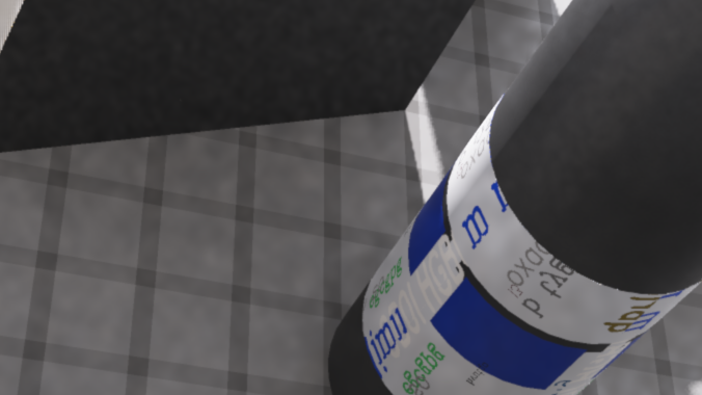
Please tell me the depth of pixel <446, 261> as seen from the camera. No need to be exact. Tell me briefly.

Somewhere near 46 cm.

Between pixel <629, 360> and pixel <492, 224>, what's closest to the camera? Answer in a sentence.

I'd say pixel <492, 224>.

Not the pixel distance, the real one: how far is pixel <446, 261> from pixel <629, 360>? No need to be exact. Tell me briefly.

Estimated: 18 cm.

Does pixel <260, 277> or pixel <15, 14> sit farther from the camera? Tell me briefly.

Pixel <260, 277>, by depth.

